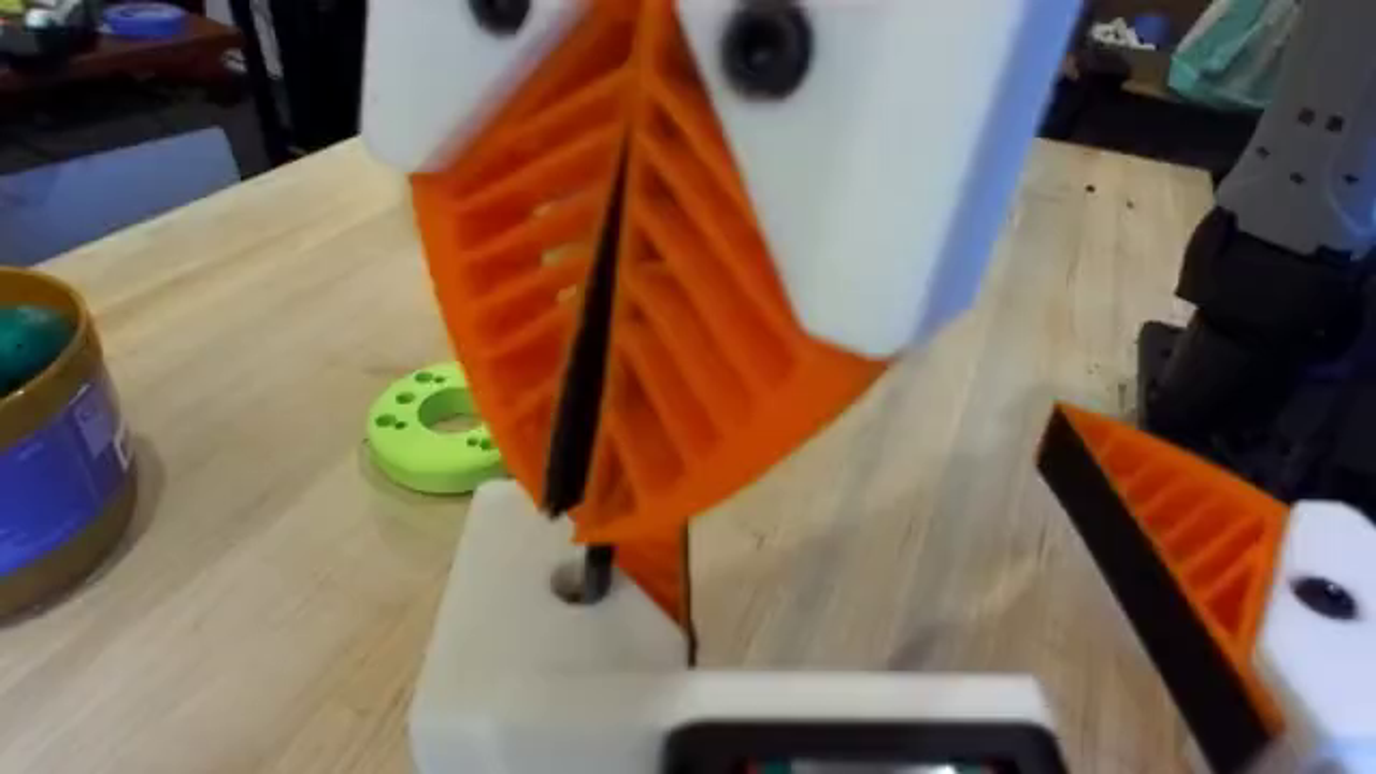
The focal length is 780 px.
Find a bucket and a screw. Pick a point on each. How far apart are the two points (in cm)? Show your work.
Bucket: at (54, 461), depth ~ 29.8 cm
Screw: at (598, 564), depth ~ 12.9 cm
Difference across the image ~ 22.5 cm
Depth difference = 29.8 - 12.9 = 16.9 cm
Total distance = sqrt(difference across the image**2 + depth difference**2) = sqrt(22.5**2 + 16.9**2) = 28.1 cm
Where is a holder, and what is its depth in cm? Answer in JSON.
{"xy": [540, 654], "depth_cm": 11.8}
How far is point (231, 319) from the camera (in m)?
0.494
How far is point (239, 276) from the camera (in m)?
0.535
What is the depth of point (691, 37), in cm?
10.2
